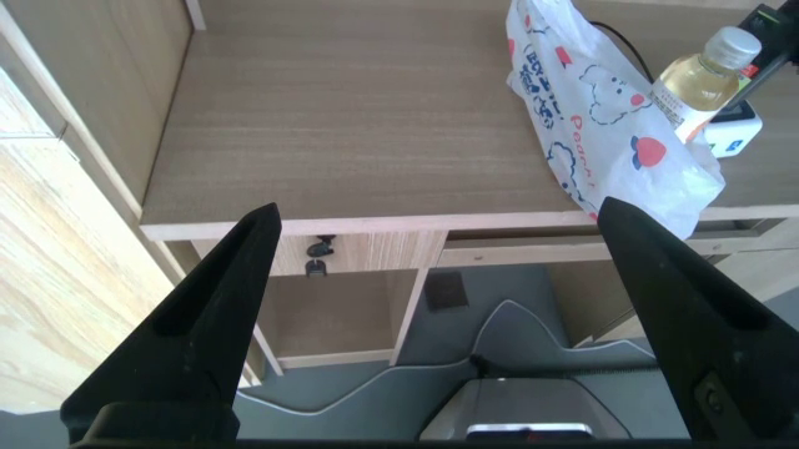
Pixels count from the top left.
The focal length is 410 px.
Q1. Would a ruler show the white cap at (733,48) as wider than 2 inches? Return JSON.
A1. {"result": false}

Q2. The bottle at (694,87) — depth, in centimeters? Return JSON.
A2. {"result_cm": 38.9}

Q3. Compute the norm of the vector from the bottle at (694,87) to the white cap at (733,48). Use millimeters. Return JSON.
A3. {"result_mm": 41}

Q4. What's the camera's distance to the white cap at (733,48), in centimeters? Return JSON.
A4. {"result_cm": 36.1}

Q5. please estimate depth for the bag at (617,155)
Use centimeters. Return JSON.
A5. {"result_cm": 37.4}

